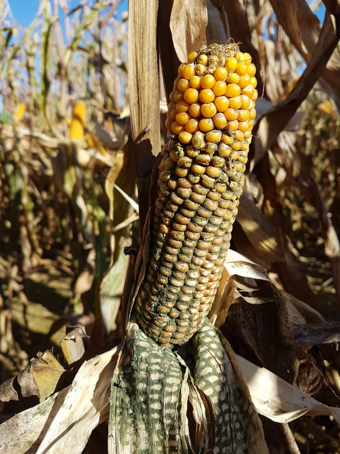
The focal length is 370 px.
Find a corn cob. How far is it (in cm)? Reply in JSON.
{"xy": [197, 191], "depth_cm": 21.0}
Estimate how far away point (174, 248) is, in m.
0.227
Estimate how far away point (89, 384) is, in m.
0.254
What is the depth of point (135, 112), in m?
0.259
